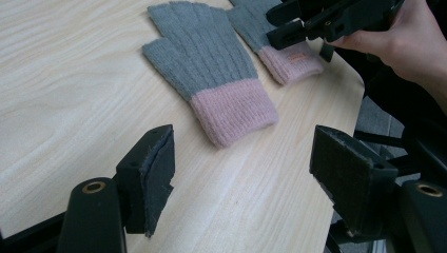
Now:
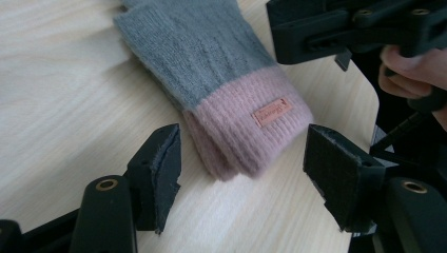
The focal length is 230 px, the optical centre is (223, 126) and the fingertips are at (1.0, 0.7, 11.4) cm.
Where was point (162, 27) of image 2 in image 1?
[170, 53]
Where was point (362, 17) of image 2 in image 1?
[307, 25]
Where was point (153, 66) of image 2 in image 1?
[165, 75]
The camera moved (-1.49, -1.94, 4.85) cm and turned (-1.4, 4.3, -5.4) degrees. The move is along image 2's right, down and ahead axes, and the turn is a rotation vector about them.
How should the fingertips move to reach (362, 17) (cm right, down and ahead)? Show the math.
In image 1: (307, 25)
Lens distortion: small
Without the rotation = (307, 25) rotated by (1.4, -4.3, 5.4) degrees = (298, 28)
Disparity in x = 298 - 362 = -64 px
Pixels from centre = 298 - 223 = 75 px
Depth = (focal length * move right - pixels from centre * move ahead) / disparity = (230 * (-1.49) - 75 * 4.85) / (-64) = (-342.7 - 363.75) / (-64) = -706.45 / (-64) = 11.0 cm
Right of the camera = (x - centre x) * depth / focal length = (362 - 223) * 11.0 / 230 = 6.6 cm
Down from the camera = (y - centre y) * depth / focal length = (17 - 126) * 11.0 / 230 = -5.2 cm
From the fingertips = (right, down, depth) - fingertips = (6.6, -5.2, 11.0) - (1.0, 0.7, 11.4) = (5.6, -5.9, -0.4) cm
Between the fingers? no
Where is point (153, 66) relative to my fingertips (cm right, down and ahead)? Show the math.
In image 1: (165, 75)
Lens distortion: small
Without the rotation = (165, 75) rotated by (1.4, -4.3, 5.4) degrees = (151, 62)
Disparity in y = 62 - 66 = -4 px, too small to triangulate
Depth ~ 14.1 cm
Right of the camera = (x - centre x) * depth / focal length = (153 - 223) * 14.1 / 230 = -4.3 cm
Down from the camera = (y - centre y) * depth / focal length = (66 - 126) * 14.1 / 230 = -3.7 cm
From the fingertips = (right, down, depth) - fingertips = (-4.3, -3.7, 14.1) - (1.0, 0.7, 11.4) = (-5.3, -4.4, 2.7) cm
Between the fingers? no
